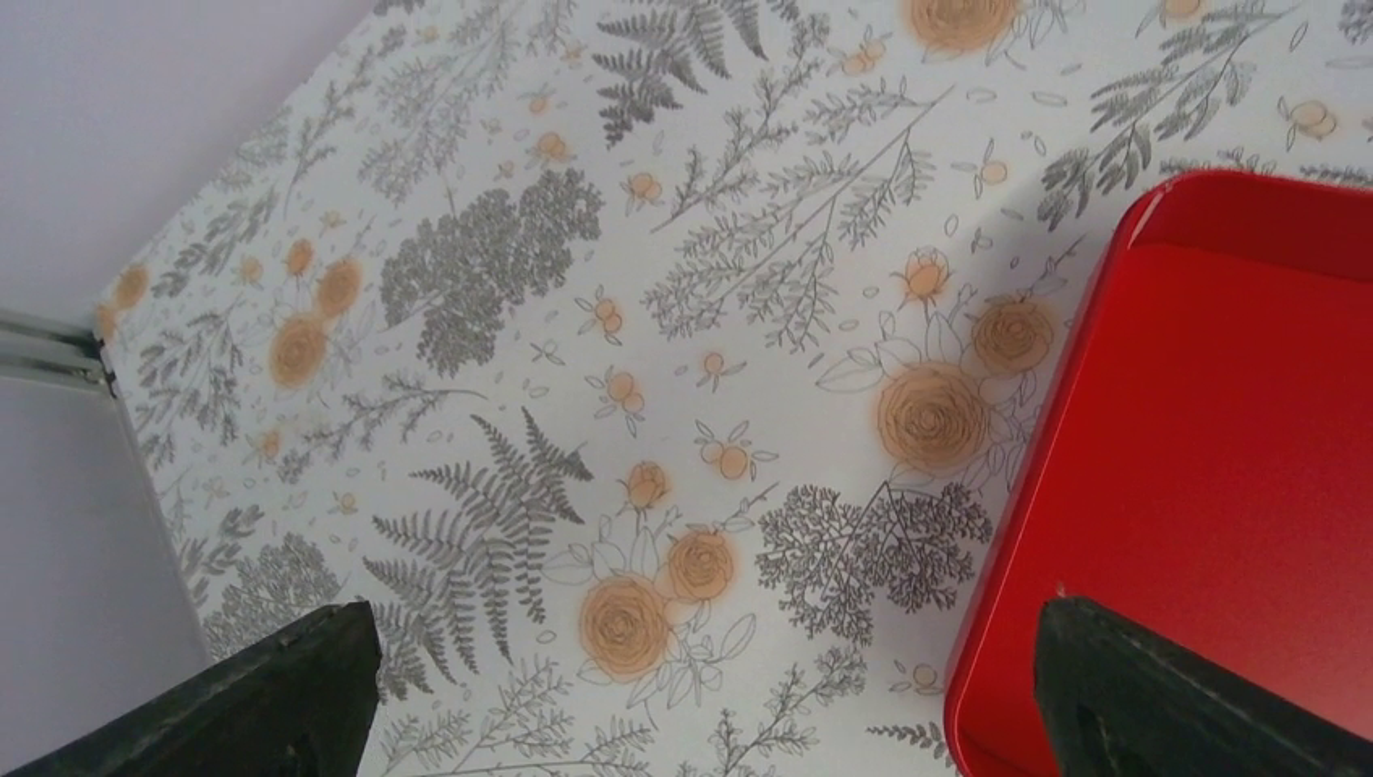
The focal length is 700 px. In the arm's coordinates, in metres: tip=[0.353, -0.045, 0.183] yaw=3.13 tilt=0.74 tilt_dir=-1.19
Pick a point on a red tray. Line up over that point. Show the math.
Red tray: at (1189, 517)
Going straight down, the gripper lands at: (864, 585)
Gap right in the picture ≈ 0.104 m
Gap up in the picture ≈ 0.021 m
Picture right, in the arm's axes = (cos(yaw), sin(yaw)) = (cos(3.13), sin(3.13)) = (-1.000, 0.012)
Picture up, in the arm's axes = (-sin(yaw), cos(yaw)) = (-0.012, -1.000)
Move = gap right × picture right + gap up × picture up = 0.104 × (-1.000, 0.012) + 0.021 × (-0.012, -1.000) = (-0.104, -0.020) m
Goal = tip + move = (0.353, -0.045) + (-0.104, -0.020) = (0.249, -0.065) m
Length of the move = √((-0.104)² + (-0.020)²) = 0.106 m
Lined up already (within 0.02 m)? 0.106 ≥ 0.02, so no
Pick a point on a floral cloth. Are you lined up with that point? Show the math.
Floral cloth: at (588, 327)
Going straight down, the gripper lands at: (864, 585)
Gap right in the picture ≈ -0.114 m
Gap up in the picture ≈ 0.112 m
Picture right, in the arm's axes = (cos(yaw), sin(yaw)) = (cos(3.13), sin(3.13)) = (-1.000, 0.012)
Picture up, in the arm's axes = (-sin(yaw), cos(yaw)) = (-0.012, -1.000)
Move = gap right × picture right + gap up × picture up = -0.114 × (-1.000, 0.012) + 0.112 × (-0.012, -1.000) = (0.113, -0.113) m
Goal = tip + move = (0.353, -0.045) + (0.113, -0.113) = (0.466, -0.158) m
Length of the move = √(0.113² + (-0.113)²) = 0.160 m
Lined up (within 0.02 m)? 0.160 ≥ 0.02, so no
